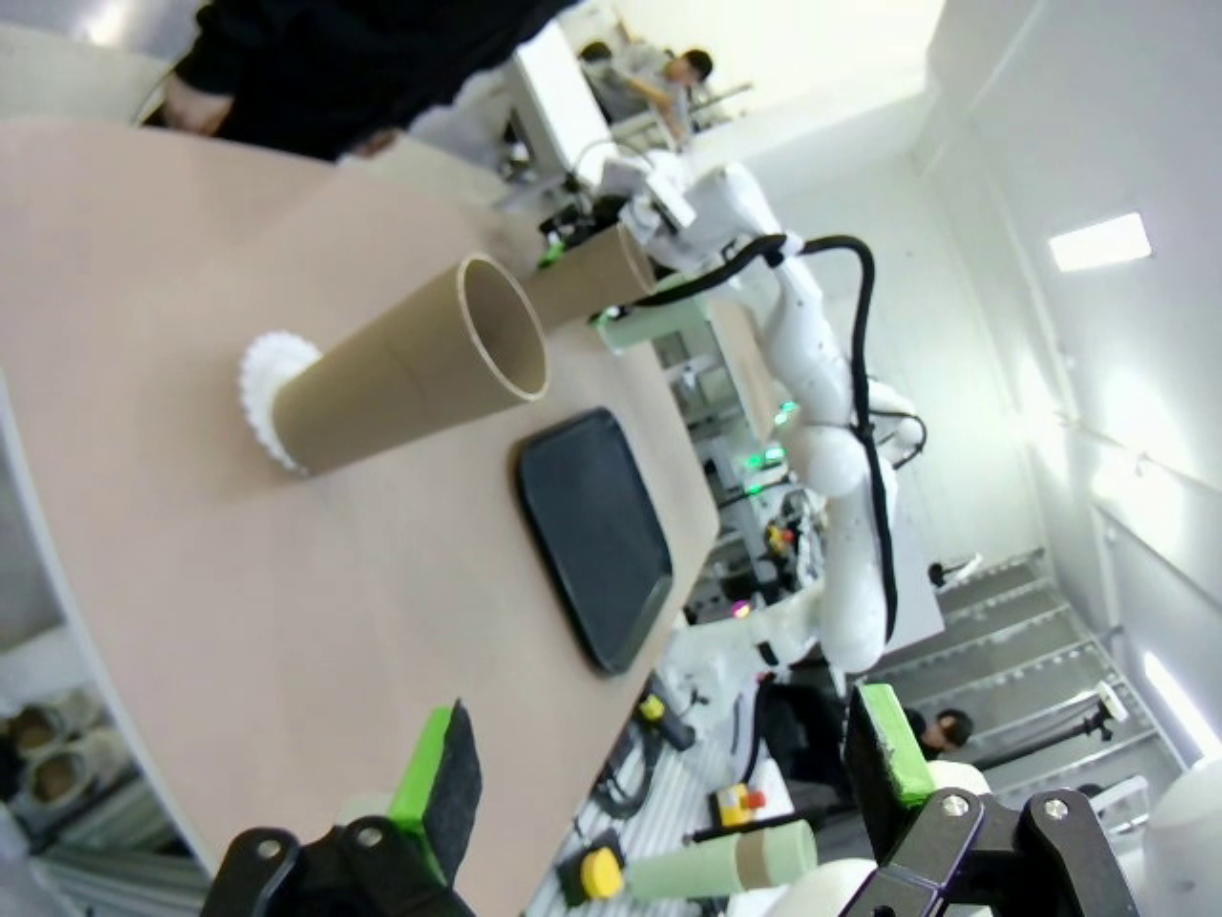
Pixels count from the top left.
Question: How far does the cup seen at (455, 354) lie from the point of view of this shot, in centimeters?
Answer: about 33.7 cm

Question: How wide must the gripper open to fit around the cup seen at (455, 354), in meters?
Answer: about 0.070 m

